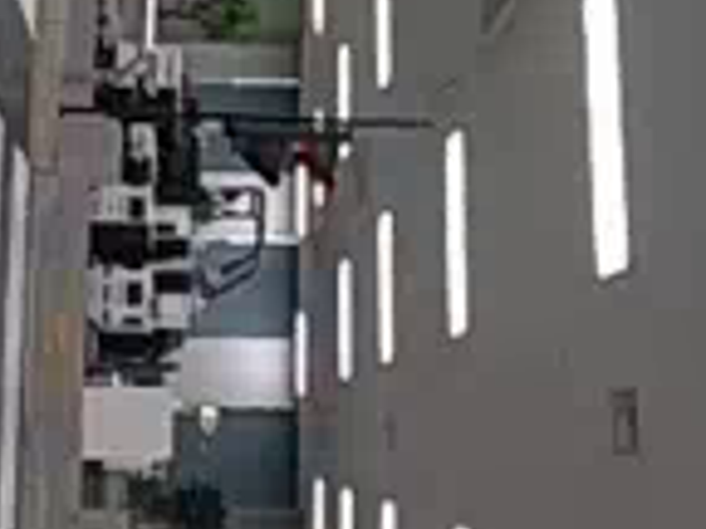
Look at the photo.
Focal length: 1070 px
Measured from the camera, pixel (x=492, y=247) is 6.13 m away.
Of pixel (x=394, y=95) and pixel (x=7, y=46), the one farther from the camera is pixel (x=394, y=95).
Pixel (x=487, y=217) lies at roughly 6.22 m from the camera.
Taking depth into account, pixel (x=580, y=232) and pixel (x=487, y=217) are 1.41 m apart.
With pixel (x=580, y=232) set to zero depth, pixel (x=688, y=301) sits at -1.02 m.
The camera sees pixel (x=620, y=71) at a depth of 4.44 m.
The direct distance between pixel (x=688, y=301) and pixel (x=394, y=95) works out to 5.36 m.
